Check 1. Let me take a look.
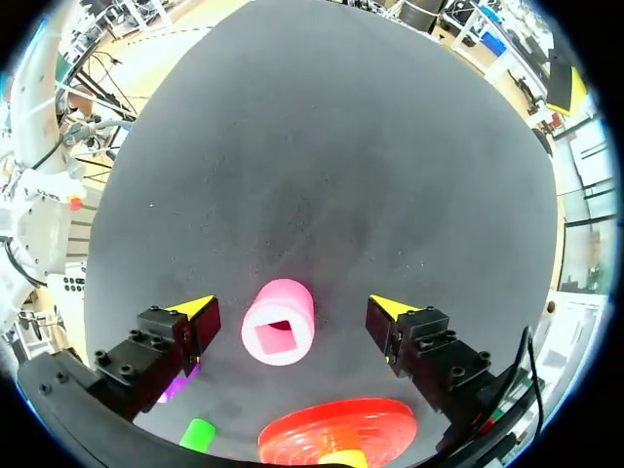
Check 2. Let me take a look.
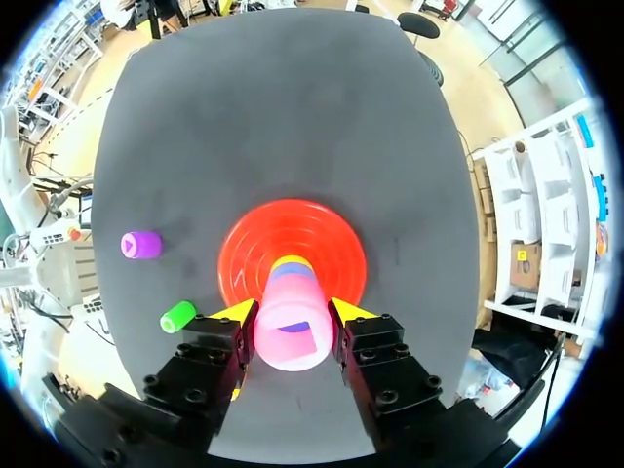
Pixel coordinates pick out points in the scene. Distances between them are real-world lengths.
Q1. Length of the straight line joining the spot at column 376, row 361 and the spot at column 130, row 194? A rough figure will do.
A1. About 353 millimeters.

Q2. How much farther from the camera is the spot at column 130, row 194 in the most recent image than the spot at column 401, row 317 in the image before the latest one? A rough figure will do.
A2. 167 millimeters.

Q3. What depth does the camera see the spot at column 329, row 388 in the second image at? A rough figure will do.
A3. About 232 millimeters.

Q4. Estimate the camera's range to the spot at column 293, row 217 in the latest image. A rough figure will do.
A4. About 222 millimeters.

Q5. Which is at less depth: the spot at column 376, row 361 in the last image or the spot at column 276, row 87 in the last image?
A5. The spot at column 376, row 361 in the last image.

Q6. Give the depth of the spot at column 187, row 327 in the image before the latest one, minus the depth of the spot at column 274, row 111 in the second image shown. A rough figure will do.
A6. -177 millimeters.

